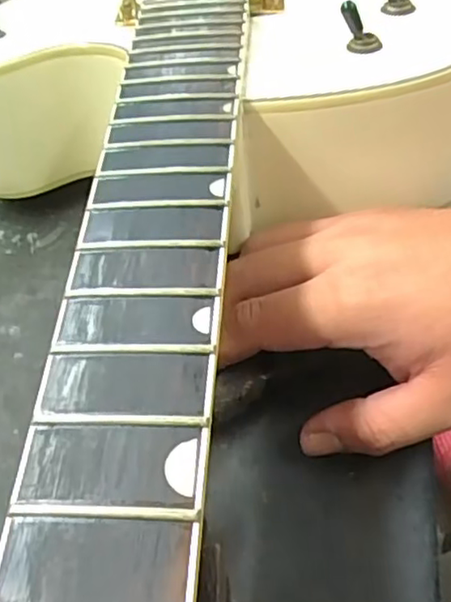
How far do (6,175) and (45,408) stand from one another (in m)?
0.24

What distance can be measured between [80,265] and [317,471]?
13.8cm

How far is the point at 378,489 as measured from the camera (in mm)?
267

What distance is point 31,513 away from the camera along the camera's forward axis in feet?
0.51

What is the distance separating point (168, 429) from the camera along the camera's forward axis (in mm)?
167

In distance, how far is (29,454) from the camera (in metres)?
0.17

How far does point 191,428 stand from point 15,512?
48 mm

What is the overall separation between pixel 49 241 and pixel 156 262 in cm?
19.8

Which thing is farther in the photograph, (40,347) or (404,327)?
(40,347)

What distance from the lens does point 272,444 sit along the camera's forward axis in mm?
281

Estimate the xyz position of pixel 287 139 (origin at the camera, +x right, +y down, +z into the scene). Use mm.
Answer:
(28, -74, 289)

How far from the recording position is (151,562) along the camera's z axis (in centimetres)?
14.6

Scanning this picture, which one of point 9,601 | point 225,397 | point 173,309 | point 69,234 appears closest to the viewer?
point 9,601

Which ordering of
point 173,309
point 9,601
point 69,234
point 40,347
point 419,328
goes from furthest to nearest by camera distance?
point 69,234
point 40,347
point 419,328
point 173,309
point 9,601

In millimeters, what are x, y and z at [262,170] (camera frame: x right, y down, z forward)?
(18, -62, 301)

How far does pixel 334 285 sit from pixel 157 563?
5.35 inches

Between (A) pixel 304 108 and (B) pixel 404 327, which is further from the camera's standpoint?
(A) pixel 304 108

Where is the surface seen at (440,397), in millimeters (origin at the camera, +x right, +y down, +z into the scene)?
(82, 37, 248)

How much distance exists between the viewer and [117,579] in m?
0.14

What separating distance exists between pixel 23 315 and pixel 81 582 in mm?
225

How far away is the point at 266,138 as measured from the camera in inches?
11.33

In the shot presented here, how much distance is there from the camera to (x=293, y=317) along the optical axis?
0.832ft

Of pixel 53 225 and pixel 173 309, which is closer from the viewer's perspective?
pixel 173 309
